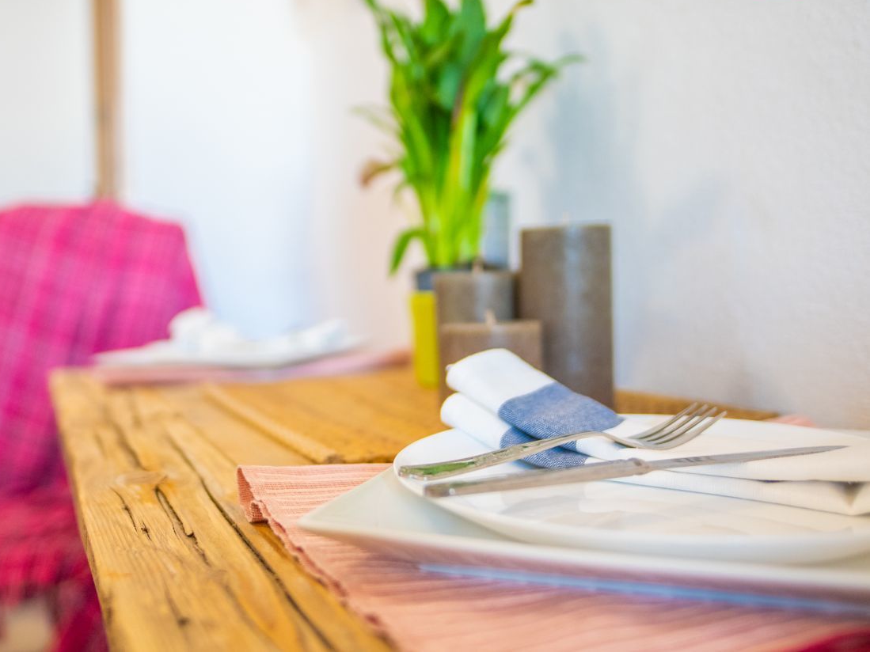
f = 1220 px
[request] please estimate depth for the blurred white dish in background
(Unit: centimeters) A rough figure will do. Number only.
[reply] 125
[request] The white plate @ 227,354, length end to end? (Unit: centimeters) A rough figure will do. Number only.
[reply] 26
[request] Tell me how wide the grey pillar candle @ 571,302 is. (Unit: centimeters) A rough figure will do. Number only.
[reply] 7
